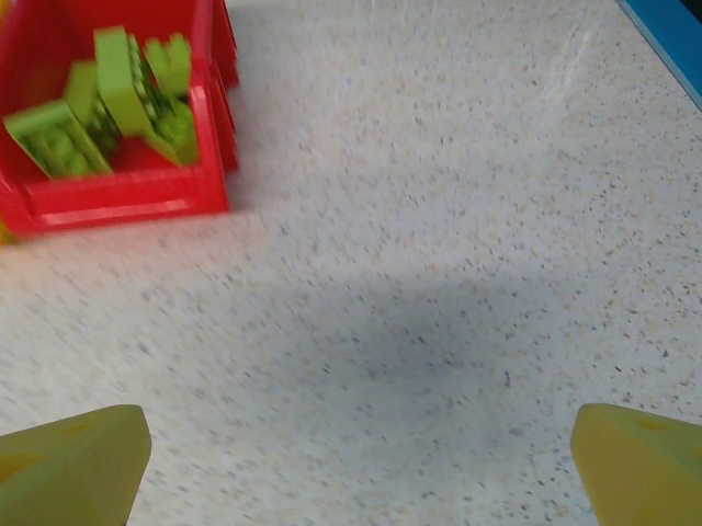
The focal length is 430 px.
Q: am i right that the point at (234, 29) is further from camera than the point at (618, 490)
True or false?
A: True
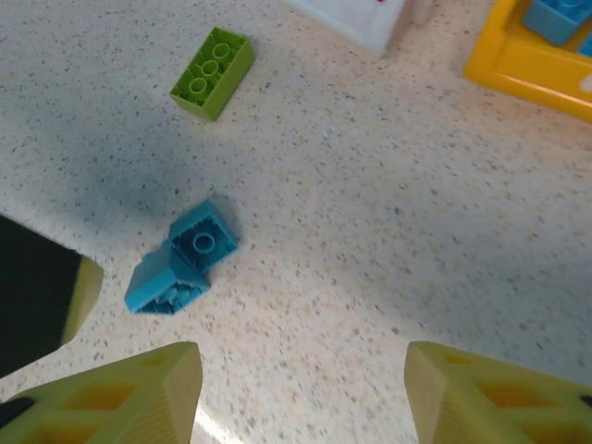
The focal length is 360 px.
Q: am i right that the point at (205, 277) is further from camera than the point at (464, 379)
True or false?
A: True
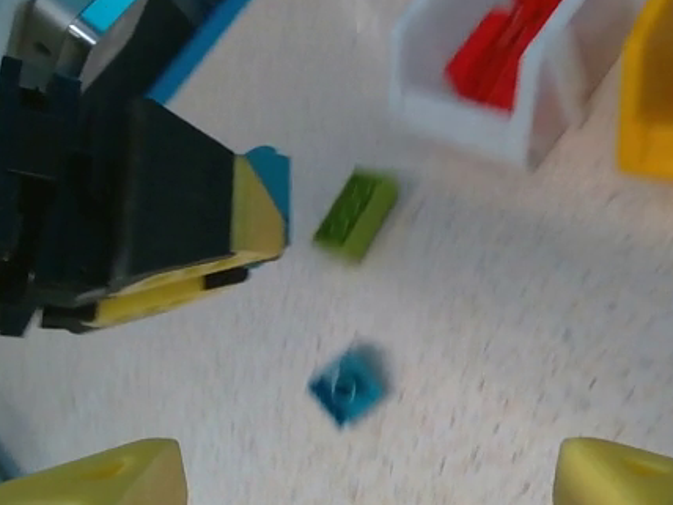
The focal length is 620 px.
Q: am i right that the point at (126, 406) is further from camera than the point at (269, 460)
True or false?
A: True
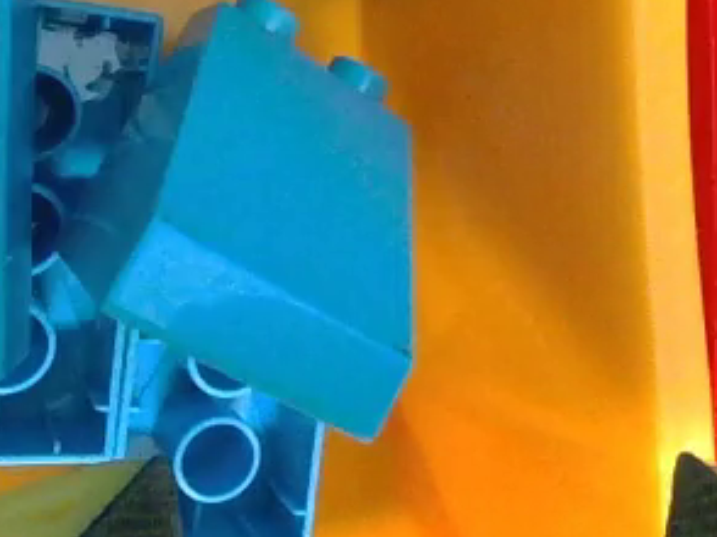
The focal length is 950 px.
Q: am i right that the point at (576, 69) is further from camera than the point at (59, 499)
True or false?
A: True
